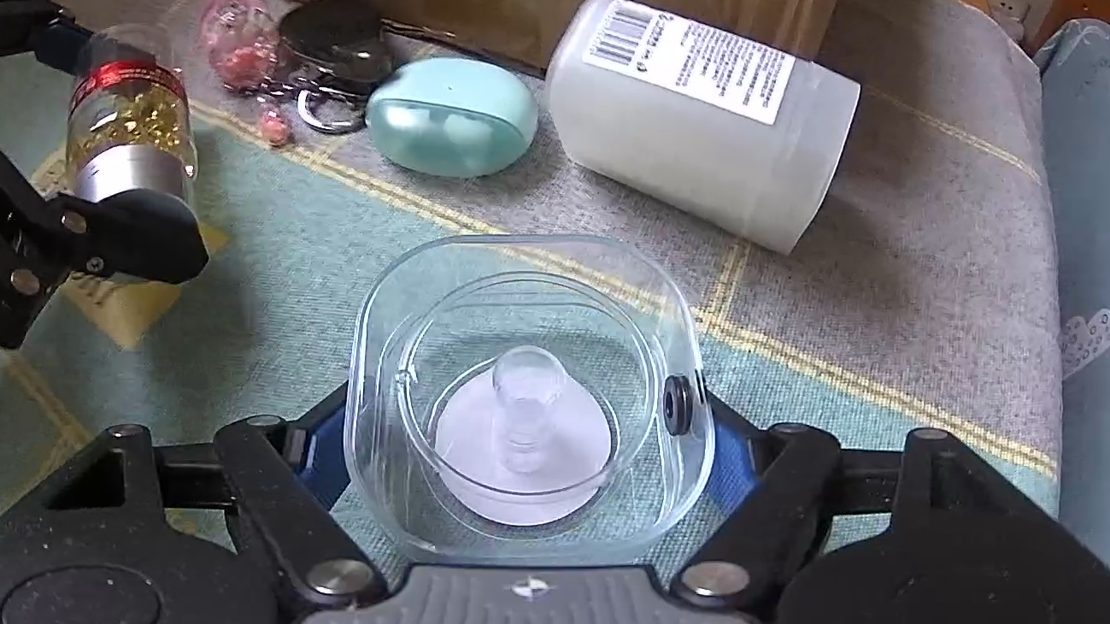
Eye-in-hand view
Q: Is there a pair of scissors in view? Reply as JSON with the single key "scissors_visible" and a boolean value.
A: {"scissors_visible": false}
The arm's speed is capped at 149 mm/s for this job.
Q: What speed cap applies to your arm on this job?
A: The arm's speed is capped at 149 mm/s.
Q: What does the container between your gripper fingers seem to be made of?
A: It seems to be made of clear plastic.
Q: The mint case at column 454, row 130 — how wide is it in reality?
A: about 6.0cm
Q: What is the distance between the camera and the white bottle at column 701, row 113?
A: about 15.8cm
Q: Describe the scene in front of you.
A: A clear, rounded-square container sits between two black gripper fingers, above a green and grey cloth with yellow lines. Behind it are a mint-coloured oval case, a whitish cylinder with a printed label, and some keyring-like items. A clear container with gold flakes and a red band is on the left, partly hidden by a black mechanical part.
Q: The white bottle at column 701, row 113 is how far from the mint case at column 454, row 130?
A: about 8.3cm
